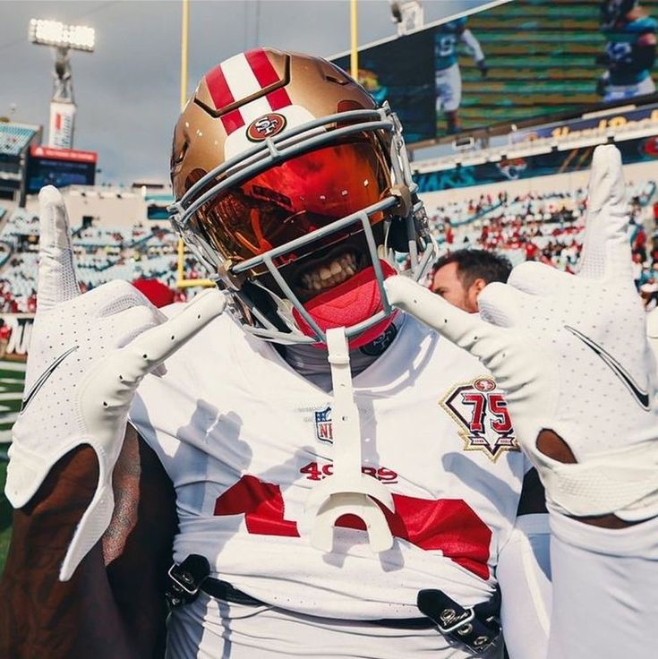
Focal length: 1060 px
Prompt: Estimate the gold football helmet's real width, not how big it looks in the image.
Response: around 225 millimetres

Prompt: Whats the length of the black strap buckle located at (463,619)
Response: around 78 millimetres

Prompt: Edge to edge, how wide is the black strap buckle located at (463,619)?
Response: around 55 millimetres

